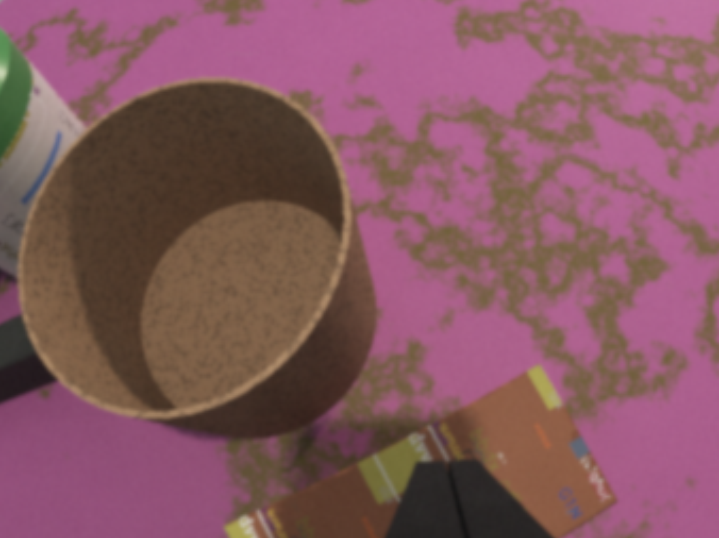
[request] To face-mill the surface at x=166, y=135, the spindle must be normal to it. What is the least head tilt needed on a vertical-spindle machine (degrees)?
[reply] 90
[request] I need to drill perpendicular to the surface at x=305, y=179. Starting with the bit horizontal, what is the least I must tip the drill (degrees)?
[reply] 0
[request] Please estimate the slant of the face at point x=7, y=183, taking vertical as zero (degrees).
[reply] 0
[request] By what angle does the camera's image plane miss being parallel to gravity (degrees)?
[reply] 69
